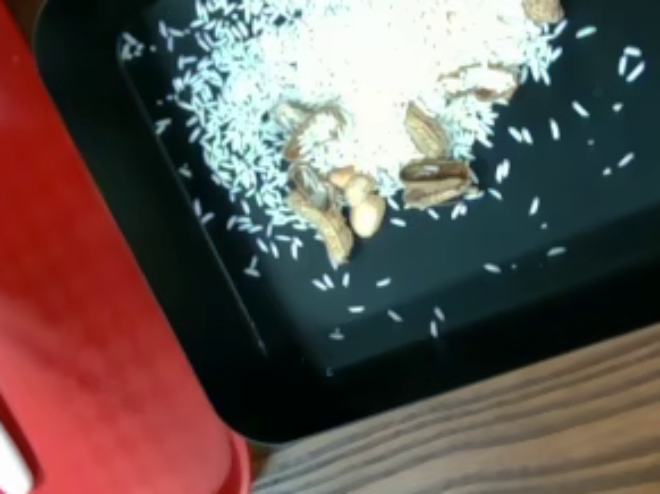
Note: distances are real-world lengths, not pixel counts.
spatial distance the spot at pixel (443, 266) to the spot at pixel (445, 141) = 1.9 in
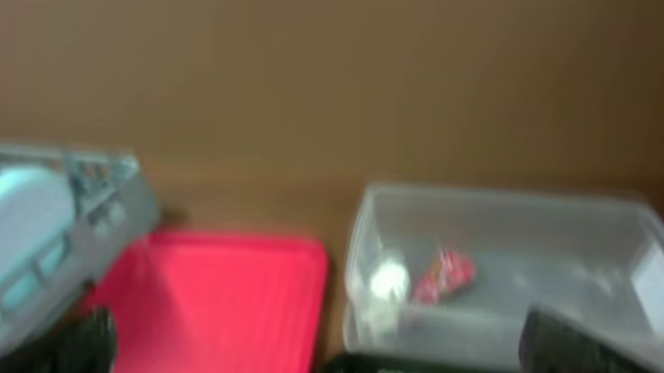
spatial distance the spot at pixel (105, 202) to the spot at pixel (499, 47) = 23.2 in
